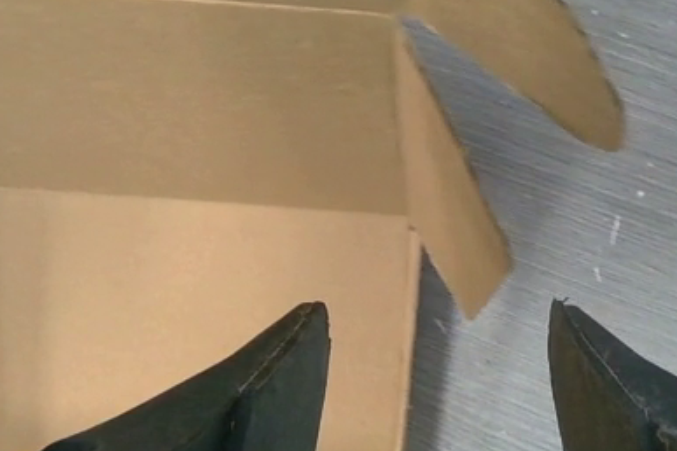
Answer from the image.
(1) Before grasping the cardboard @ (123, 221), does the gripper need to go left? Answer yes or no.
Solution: yes
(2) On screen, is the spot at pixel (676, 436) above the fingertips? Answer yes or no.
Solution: no
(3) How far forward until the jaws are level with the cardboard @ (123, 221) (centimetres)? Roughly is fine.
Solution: 17 centimetres
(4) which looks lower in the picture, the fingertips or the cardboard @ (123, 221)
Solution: the fingertips
